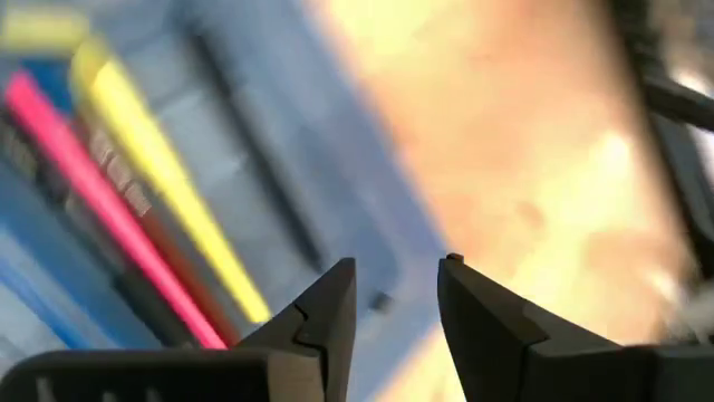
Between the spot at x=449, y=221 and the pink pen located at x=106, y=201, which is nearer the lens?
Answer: the pink pen located at x=106, y=201
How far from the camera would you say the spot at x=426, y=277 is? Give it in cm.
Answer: 22.2 centimetres
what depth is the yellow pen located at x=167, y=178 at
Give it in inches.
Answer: 5.7 inches
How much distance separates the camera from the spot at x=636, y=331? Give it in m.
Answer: 0.368 metres
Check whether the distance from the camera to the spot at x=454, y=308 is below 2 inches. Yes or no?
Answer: no
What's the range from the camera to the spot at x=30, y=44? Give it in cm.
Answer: 12.3 centimetres
